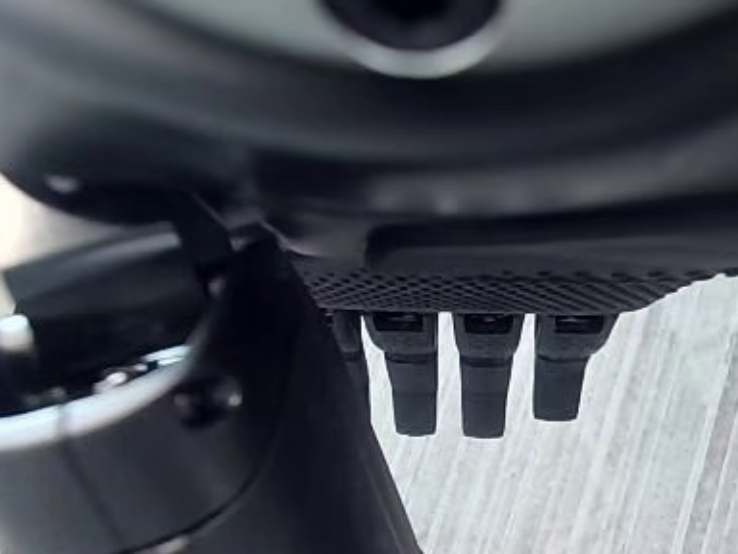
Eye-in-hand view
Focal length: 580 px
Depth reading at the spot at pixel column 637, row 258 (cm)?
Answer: Approximately 7.3cm.
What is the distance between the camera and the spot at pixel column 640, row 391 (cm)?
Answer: Approximately 63.6cm.
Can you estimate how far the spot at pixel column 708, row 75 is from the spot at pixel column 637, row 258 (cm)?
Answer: Approximately 2.6cm.
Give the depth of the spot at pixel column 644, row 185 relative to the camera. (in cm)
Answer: Approximately 6.0cm.
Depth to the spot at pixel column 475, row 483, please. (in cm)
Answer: Approximately 74.4cm.
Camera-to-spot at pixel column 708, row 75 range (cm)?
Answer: Approximately 5.3cm.
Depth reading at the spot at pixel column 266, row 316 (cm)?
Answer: Approximately 6.4cm.
